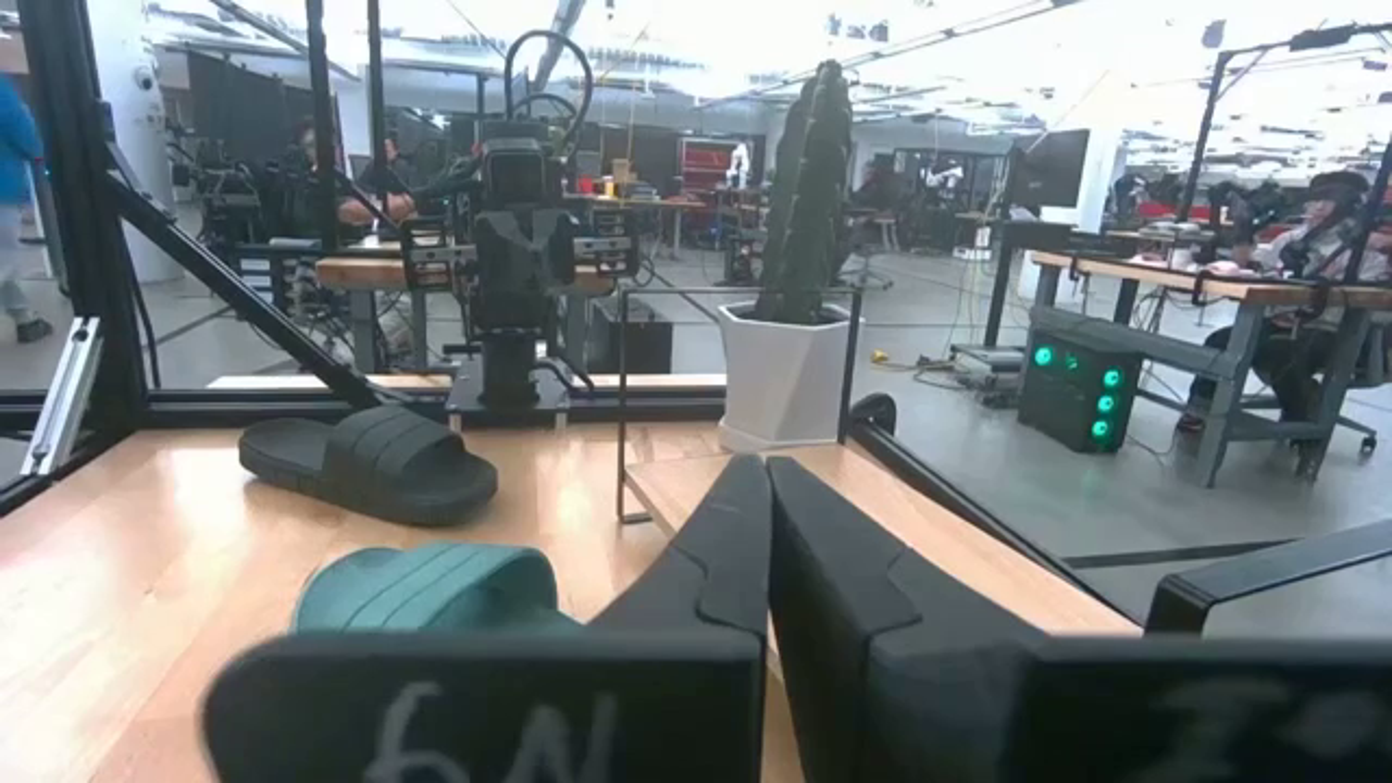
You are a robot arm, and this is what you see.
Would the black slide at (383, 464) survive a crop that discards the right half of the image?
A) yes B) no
A
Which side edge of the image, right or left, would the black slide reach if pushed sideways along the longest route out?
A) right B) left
A
